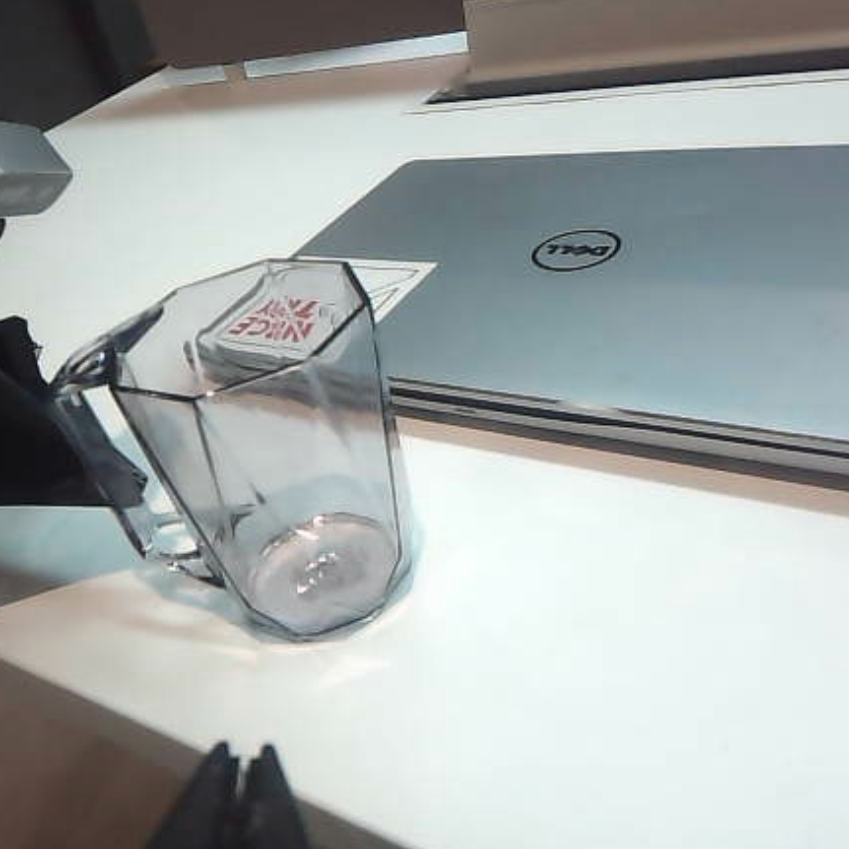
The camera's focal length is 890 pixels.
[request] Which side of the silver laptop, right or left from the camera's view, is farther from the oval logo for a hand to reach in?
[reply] Right.
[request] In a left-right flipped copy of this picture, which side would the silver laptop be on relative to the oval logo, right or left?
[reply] Left.
